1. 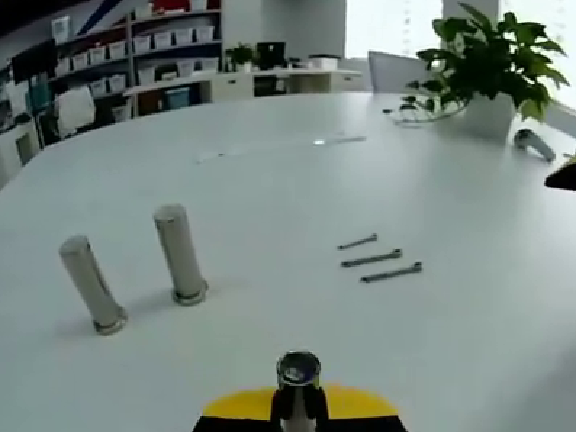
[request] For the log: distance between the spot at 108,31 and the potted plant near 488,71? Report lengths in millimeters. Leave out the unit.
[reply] 5631
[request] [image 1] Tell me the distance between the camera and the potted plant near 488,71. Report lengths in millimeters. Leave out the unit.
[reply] 579
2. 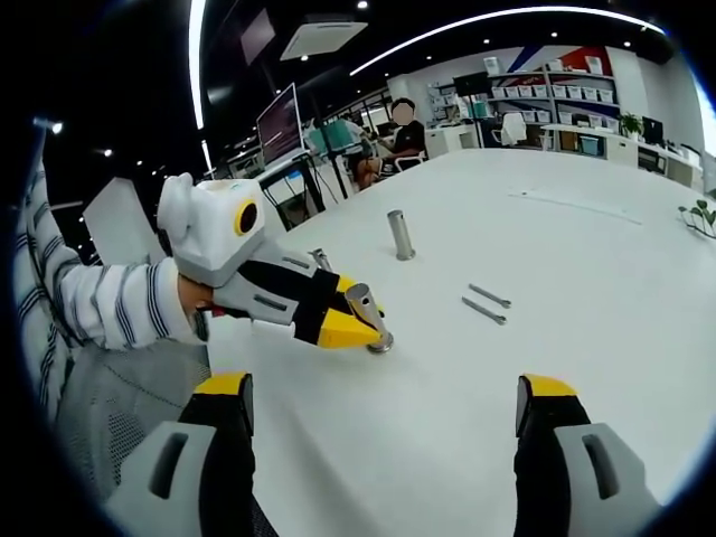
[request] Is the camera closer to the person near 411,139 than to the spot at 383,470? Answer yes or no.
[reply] no
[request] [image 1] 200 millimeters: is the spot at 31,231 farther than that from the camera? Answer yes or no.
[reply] yes
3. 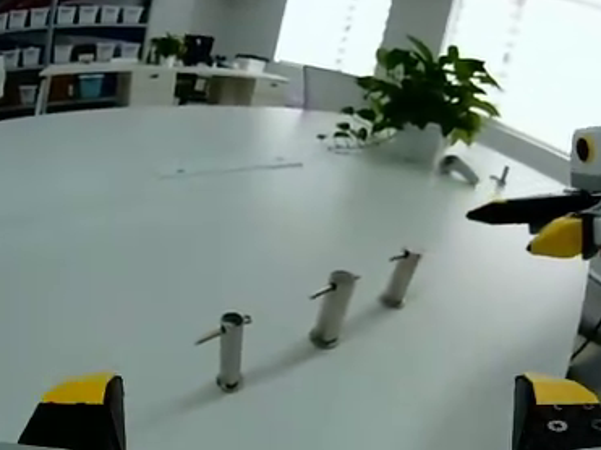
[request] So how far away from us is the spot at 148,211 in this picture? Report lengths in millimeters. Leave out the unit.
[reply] 401
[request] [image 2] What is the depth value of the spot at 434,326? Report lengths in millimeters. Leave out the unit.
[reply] 206
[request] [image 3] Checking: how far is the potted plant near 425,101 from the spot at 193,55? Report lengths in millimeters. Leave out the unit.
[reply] 3269
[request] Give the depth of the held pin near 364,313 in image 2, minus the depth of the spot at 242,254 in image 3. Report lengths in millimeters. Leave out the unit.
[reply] -187
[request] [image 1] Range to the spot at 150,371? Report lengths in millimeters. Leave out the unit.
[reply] 143
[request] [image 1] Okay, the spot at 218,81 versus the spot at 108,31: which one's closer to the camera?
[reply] spot at 218,81
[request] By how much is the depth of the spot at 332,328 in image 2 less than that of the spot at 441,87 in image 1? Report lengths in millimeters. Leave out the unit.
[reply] 464
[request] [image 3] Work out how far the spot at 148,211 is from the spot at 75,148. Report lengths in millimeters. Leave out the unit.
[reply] 324
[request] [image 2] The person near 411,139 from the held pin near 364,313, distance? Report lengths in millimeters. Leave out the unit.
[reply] 2382
